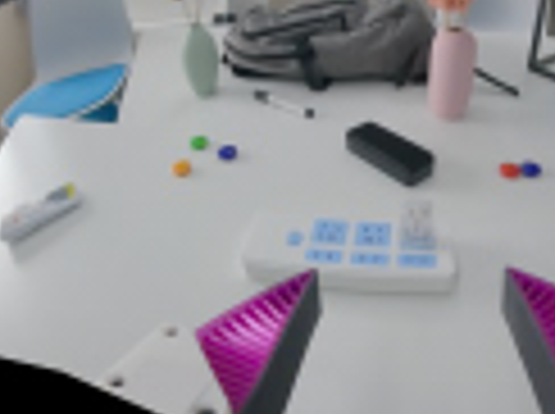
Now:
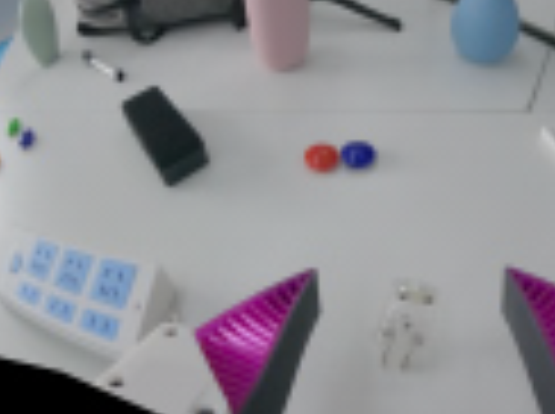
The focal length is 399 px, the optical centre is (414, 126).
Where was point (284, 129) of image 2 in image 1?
[472, 155]
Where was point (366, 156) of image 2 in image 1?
[535, 171]
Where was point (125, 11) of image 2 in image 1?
[299, 62]
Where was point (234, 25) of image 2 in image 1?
[395, 84]
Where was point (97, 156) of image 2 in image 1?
[325, 168]
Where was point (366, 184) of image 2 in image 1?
[537, 185]
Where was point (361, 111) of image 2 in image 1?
[517, 147]
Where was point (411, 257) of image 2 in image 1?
out of view
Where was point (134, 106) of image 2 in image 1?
[364, 132]
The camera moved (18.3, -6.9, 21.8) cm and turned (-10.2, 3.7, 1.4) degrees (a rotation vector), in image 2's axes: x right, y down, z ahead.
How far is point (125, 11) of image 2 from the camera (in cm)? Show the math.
Same point in image 1: (299, 62)
Lens distortion: too large to triangulate
Depth ~ 48.5 cm
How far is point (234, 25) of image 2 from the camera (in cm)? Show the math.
Same point in image 1: (395, 84)
Lens distortion: too large to triangulate
Depth ~ 55.4 cm
